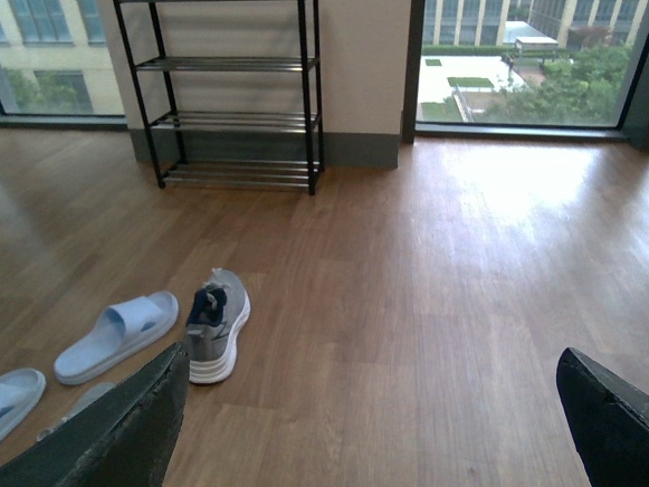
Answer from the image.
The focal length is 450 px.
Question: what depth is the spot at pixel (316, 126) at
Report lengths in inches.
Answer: around 59.5 in

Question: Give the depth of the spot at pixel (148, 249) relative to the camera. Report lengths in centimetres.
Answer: around 114.0 cm

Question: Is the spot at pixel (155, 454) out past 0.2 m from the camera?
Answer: no

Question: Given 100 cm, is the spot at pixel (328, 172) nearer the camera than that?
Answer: no

